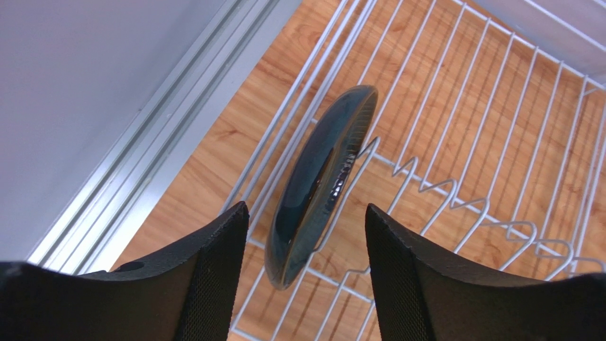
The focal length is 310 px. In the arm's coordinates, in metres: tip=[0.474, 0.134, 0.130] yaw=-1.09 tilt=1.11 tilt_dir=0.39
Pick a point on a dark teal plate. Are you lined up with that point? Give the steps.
Dark teal plate: at (314, 188)
Where the gripper would land if lowered straight down: (305, 212)
Offset right in the picture ≈ 0.001 m
Offset up in the picture ≈ 0.008 m
Picture right, in the arm's axes = (cos(yaw), sin(yaw)) = (cos(-1.09), sin(-1.09)) = (0.462, -0.887)
Picture up, in the arm's axes = (-sin(yaw), cos(yaw)) = (0.887, 0.462)
Move = offset right * picture right + offset up * picture up = 0.001 * (0.462, -0.887) + 0.008 * (0.887, 0.462) = (0.008, 0.003) m
New position = tip + move = (0.474, 0.134) + (0.008, 0.003) = (0.482, 0.137) m
Distance to move = sqrt(0.008^2 + 0.003^2) = 0.009 m
Lined up (within 0.02 m)? 0.009 < 0.02, so yes
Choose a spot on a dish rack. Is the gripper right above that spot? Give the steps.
Dish rack: at (478, 167)
Where the gripper would land if lowered straight down: (305, 212)
Offset right in the picture ≈ 0.196 m
Offset up in the picture ≈ 0.062 m
Picture right, in the arm's axes = (cos(yaw), sin(yaw)) = (cos(-1.09), sin(-1.09)) = (0.462, -0.887)
Picture up, in the arm's axes = (-sin(yaw), cos(yaw)) = (0.887, 0.462)
Move = offset right * picture right + offset up * picture up = 0.196 * (0.462, -0.887) + 0.062 * (0.887, 0.462) = (0.146, -0.145) m
New position = tip + move = (0.474, 0.134) + (0.146, -0.145) = (0.620, -0.011) m
Distance to move = sqrt(0.146^2 + (-0.145)^2) = 0.206 m
Lined up (within 0.02 m)? 0.206 >= 0.02, so no
